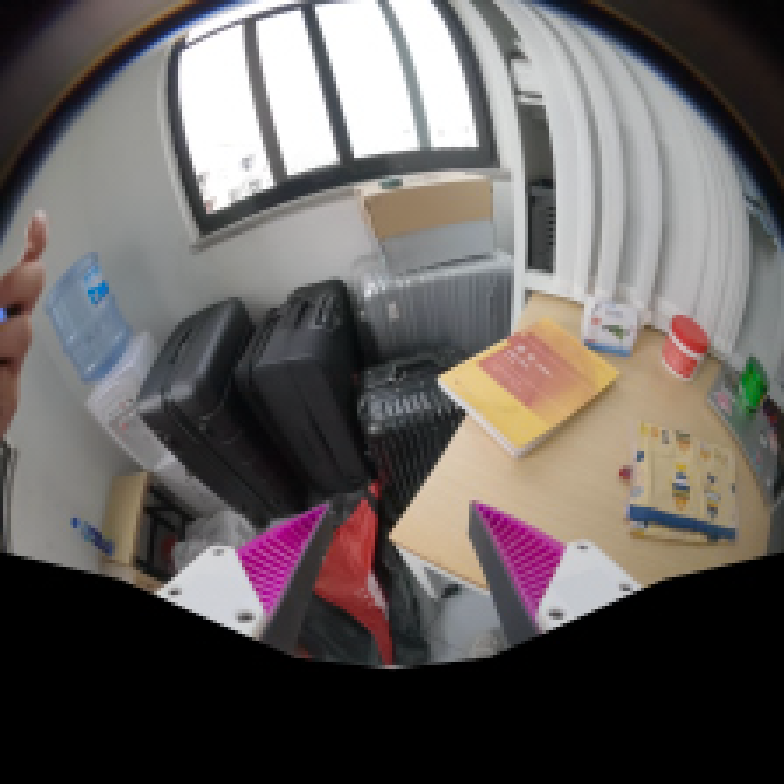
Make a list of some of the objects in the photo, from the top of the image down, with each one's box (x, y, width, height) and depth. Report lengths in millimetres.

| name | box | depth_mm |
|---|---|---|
| cardboard box | [354, 172, 143, 101] | 672 |
| silver suitcase | [350, 252, 164, 112] | 821 |
| black suitcase | [234, 280, 134, 217] | 659 |
| black suitcase | [136, 298, 168, 230] | 579 |
| white tissue pack | [581, 298, 59, 59] | 402 |
| yellow book | [438, 318, 182, 140] | 390 |
| black suitcase | [357, 346, 109, 165] | 692 |
| red bag | [315, 497, 77, 168] | 764 |

